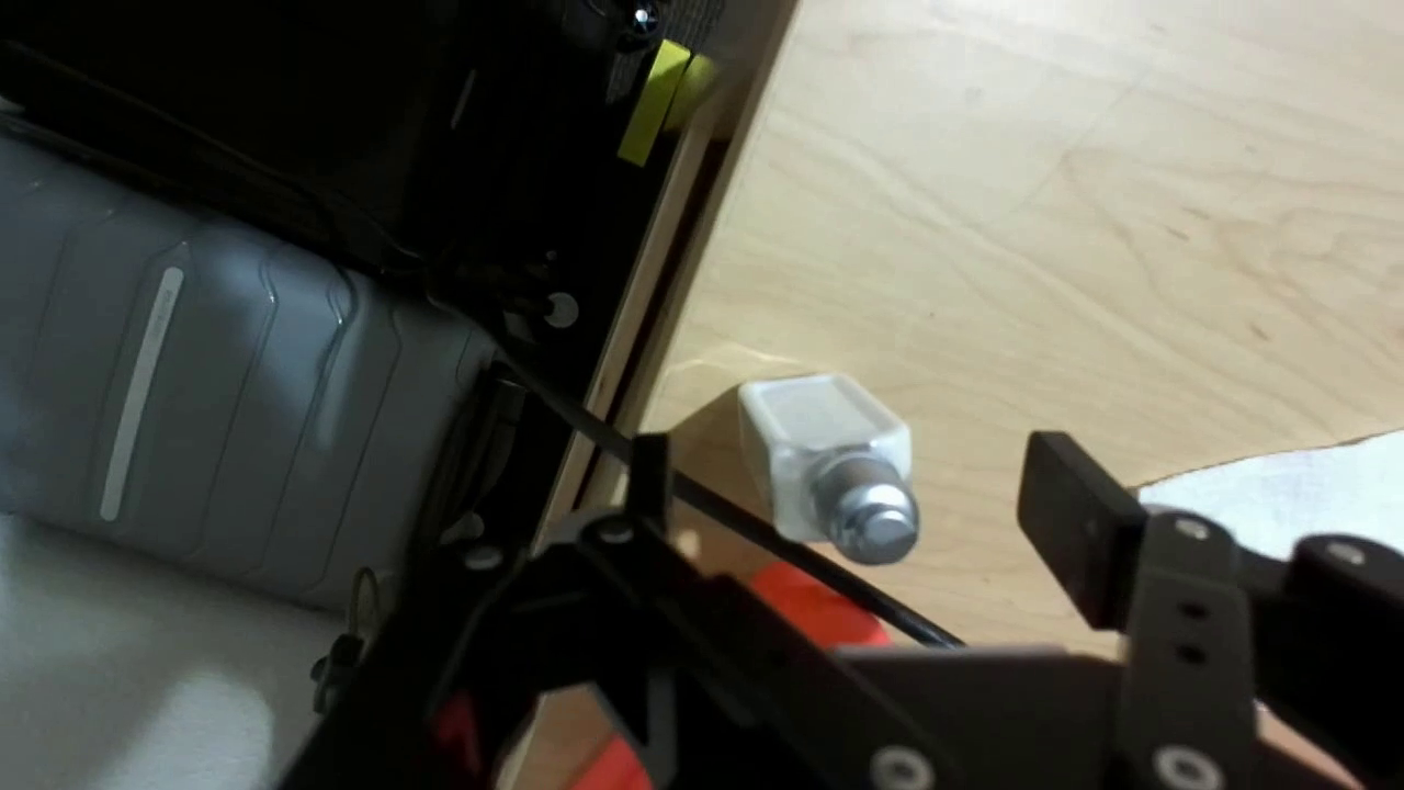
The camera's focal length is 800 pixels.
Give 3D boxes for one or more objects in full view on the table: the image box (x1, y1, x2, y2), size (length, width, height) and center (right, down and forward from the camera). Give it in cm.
1. white bottle: [739, 374, 919, 564], [3.3, 2.4, 7.3], [2.7, 1.4, 19.0] cm

